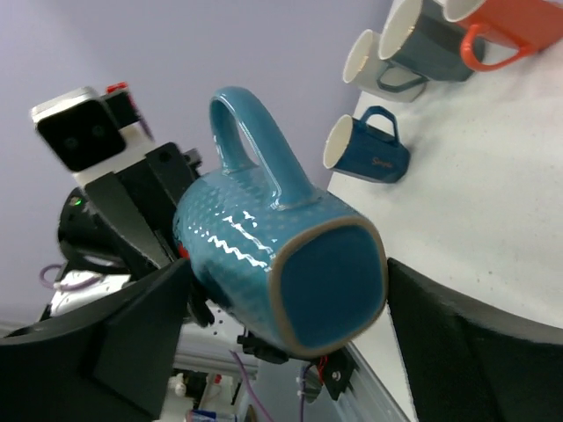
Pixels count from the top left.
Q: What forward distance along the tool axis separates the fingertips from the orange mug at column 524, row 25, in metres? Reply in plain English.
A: I'd say 0.260 m.
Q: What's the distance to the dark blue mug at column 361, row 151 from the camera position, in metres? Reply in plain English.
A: Roughly 0.480 m from the viewpoint.
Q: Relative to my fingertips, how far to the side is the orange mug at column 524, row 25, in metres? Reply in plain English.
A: Something like 0.222 m to the right.
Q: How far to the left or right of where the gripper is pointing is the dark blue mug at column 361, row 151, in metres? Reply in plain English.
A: About 0.101 m to the right.
